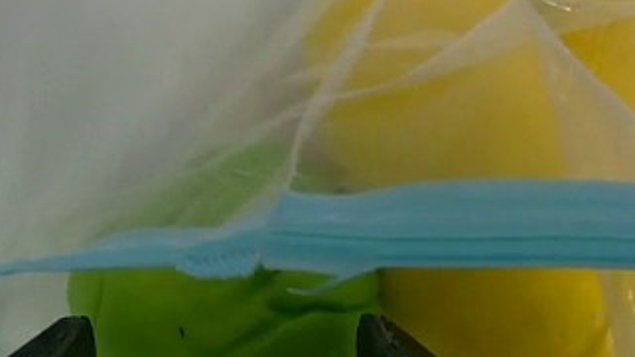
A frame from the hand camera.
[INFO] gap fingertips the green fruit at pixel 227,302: 0.7 cm
